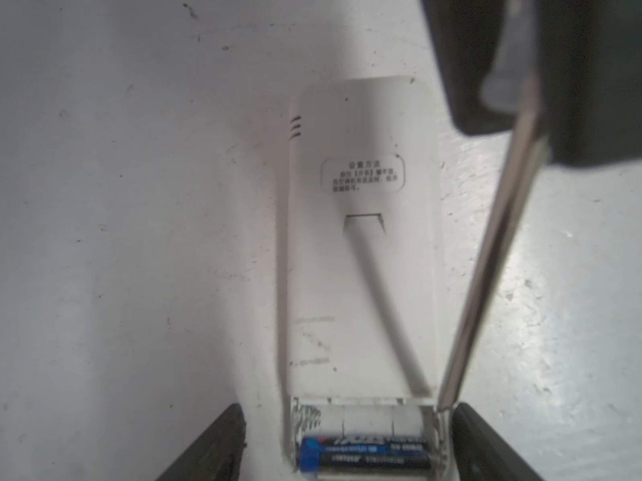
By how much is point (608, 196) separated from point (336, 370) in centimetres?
11.5

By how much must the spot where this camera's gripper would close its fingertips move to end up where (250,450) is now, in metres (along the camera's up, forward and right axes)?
(-0.015, 0.008, -0.033)

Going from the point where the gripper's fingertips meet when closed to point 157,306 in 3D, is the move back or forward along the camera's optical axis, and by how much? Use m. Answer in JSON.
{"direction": "forward", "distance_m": 0.023}

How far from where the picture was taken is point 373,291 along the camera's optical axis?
0.088 meters

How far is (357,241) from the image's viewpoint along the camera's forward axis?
92 mm

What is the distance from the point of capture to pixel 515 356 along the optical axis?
88mm

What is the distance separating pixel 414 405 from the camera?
3.18 inches

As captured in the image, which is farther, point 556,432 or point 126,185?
point 126,185

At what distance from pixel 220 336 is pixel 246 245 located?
1.36 inches

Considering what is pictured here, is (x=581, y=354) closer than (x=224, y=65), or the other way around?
(x=581, y=354)

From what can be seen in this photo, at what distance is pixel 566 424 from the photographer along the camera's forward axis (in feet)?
0.267

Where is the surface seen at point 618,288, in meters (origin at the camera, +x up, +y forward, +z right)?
(-0.015, 0.086, 0.106)

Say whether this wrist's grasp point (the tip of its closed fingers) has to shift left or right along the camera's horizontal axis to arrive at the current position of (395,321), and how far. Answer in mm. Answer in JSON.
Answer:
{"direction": "right", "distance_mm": 17}

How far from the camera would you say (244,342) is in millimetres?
104

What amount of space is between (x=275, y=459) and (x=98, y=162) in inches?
5.36

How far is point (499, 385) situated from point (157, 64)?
0.185 meters

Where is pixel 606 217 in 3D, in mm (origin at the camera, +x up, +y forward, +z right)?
(9, 91, 104)

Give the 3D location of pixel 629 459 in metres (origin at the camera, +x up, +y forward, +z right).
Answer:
(-0.069, 0.076, 0.104)

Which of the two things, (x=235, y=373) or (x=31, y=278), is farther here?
(x=31, y=278)

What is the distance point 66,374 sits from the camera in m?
0.114

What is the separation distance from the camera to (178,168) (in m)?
0.122

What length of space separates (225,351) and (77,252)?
76mm

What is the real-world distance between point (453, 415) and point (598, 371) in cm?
5.5

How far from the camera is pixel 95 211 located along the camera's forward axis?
12.5cm

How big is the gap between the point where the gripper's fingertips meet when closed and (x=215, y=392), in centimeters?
4.9
